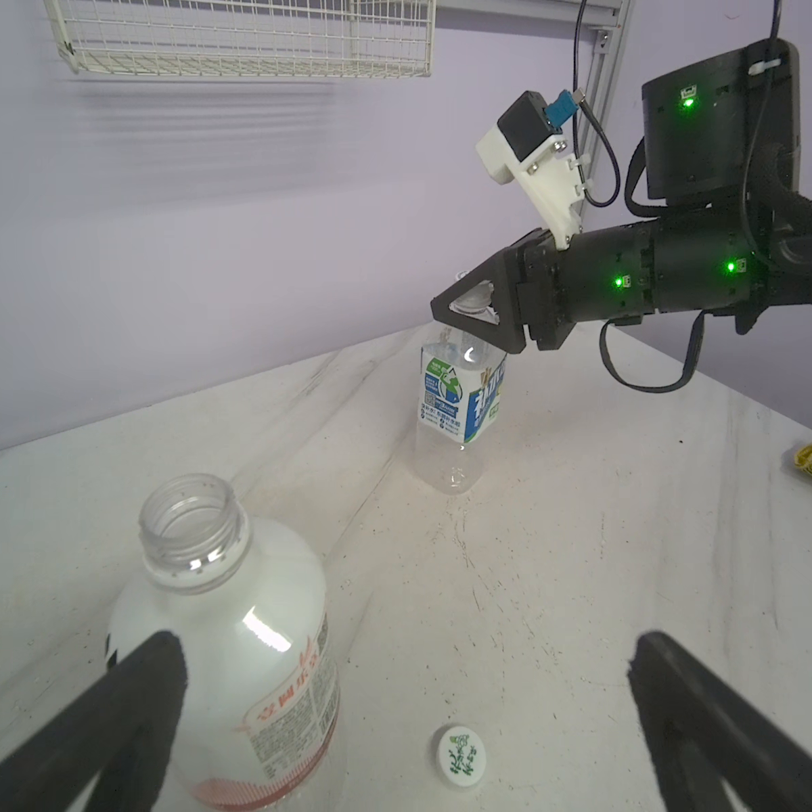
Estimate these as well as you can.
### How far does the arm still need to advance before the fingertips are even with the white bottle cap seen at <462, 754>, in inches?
Around 3.6 inches

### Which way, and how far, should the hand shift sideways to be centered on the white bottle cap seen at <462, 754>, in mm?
29 millimetres right

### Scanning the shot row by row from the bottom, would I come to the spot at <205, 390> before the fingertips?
No

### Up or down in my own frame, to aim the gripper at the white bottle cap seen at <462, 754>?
Down

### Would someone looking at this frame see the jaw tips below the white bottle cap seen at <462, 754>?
No

